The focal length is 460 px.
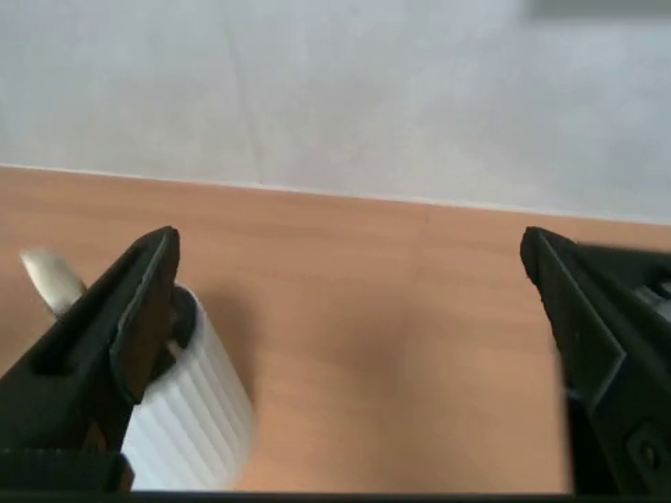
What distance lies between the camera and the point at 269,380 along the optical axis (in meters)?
0.583

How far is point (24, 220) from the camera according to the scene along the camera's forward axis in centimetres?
89.8

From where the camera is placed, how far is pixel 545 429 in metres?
0.514

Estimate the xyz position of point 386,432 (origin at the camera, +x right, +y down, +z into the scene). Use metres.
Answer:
(0.057, 0.205, 0.524)

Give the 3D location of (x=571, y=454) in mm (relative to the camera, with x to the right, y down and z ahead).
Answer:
(247, 214, 492)

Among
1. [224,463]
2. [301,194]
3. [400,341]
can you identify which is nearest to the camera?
[224,463]

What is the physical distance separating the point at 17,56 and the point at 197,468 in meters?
0.855

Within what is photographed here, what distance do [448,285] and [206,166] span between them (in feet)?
1.748

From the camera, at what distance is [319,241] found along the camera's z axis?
774mm

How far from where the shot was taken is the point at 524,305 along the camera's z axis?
644mm

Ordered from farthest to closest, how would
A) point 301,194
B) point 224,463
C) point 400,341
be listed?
1. point 301,194
2. point 400,341
3. point 224,463

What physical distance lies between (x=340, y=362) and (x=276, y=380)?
85mm

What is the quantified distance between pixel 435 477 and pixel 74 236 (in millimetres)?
742

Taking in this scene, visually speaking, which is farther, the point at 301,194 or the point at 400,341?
the point at 301,194

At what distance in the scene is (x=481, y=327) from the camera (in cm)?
62.3

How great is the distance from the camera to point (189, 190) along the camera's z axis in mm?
923

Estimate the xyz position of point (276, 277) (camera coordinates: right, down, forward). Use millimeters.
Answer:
(-95, 40, 718)

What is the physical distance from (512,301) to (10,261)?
84.7 centimetres

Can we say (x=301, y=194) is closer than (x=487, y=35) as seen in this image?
No

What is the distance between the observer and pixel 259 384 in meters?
0.579

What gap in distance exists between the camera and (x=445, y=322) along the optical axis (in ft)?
2.079

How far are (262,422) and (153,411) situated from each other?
21.5 cm

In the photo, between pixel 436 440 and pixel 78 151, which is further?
pixel 78 151
